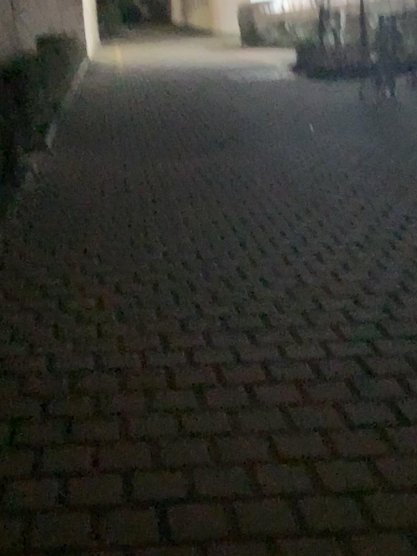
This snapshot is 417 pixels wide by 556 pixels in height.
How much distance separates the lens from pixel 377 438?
289 centimetres

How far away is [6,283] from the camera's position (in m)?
4.66

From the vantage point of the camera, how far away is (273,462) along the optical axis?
2.75 metres

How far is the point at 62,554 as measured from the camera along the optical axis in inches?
90.1

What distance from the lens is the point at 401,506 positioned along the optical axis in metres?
2.50

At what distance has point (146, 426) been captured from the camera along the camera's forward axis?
3.00 m

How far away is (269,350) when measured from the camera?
3644 millimetres

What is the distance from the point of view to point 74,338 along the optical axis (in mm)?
3840

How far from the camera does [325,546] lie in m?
2.32

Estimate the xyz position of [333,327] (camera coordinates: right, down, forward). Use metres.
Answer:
(0.57, 0.23, 3.89)
